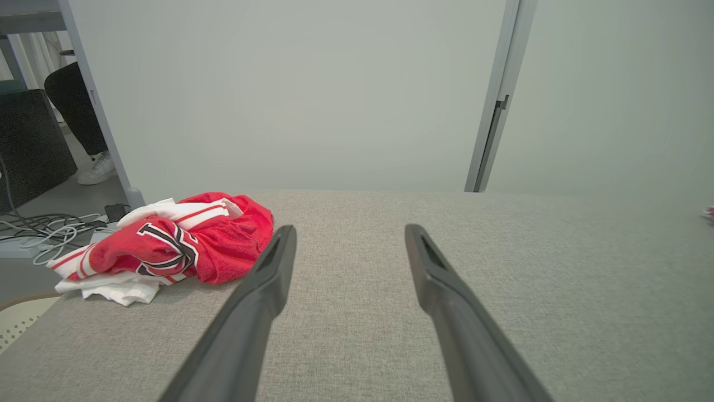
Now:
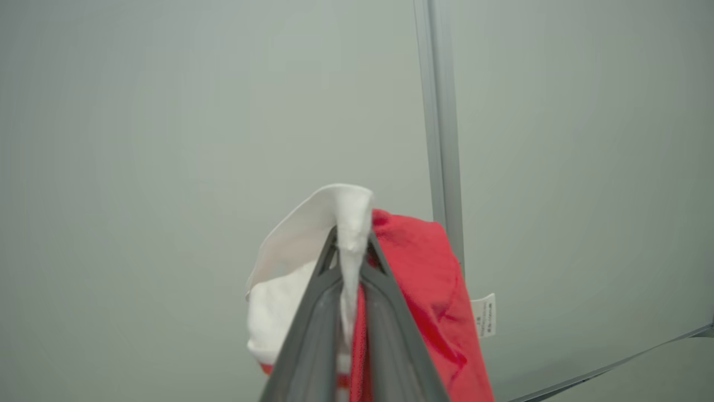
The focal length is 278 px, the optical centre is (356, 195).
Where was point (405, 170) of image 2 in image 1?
out of view
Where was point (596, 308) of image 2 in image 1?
[624, 172]
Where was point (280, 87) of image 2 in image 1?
out of view
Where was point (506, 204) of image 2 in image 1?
[568, 43]
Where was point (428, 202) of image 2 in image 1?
[494, 23]
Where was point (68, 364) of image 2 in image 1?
[211, 100]
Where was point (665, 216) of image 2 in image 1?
out of view
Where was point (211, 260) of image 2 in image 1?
[312, 38]
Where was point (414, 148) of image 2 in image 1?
out of view
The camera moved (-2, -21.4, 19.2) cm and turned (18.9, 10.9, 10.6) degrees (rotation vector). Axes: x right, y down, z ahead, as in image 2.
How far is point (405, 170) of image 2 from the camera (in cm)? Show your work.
Match in image 1: out of view, so can't triangulate
Depth ~ 52.6 cm
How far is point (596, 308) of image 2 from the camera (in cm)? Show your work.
Match in image 1: (624, 172)
Lens distortion: too large to triangulate
Depth ~ 70.2 cm
